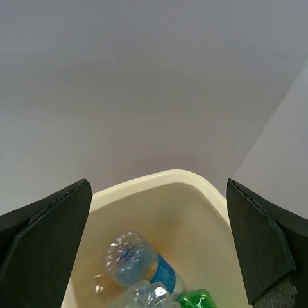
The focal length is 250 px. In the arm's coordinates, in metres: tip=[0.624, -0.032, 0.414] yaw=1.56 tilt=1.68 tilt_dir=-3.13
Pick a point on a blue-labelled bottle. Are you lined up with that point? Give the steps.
Blue-labelled bottle: pixel (137, 260)
Spot straight below the gripper: (129, 292)
Gap right in the image: about 0.006 m
Gap up in the image: about 0.041 m
Image right, in the arm's axes = (cos(yaw), sin(yaw)) = (cos(1.56), sin(1.56)) = (0.011, 1.000)
Image up, in the arm's axes = (-sin(yaw), cos(yaw)) = (-1.000, 0.011)
Move = gap right * image right + gap up * image up = 0.006 * (0.011, 1.000) + 0.041 * (-1.000, 0.011) = (-0.041, 0.006) m
Goal = tip + move = (0.624, -0.032) + (-0.041, 0.006) = (0.583, -0.026) m
Distance to move = sqrt((-0.041)^2 + 0.006^2) = 0.041 m
Lined up (within 0.02 m)? 0.041 >= 0.02, so no
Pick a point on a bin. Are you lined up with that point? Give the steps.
Bin: pixel (155, 178)
Spot straight below the gripper: (129, 292)
Gap right in the image: about 0.013 m
Gap up in the image: about 0.111 m
Image right, in the arm's axes = (cos(yaw), sin(yaw)) = (cos(1.56), sin(1.56)) = (0.011, 1.000)
Image up, in the arm's axes = (-sin(yaw), cos(yaw)) = (-1.000, 0.011)
Move = gap right * image right + gap up * image up = 0.013 * (0.011, 1.000) + 0.111 * (-1.000, 0.011) = (-0.111, 0.014) m
Goal = tip + move = (0.624, -0.032) + (-0.111, 0.014) = (0.513, -0.018) m
Distance to move = sqrt((-0.111)^2 + 0.014^2) = 0.112 m
Lined up (within 0.02 m)? 0.112 >= 0.02, so no
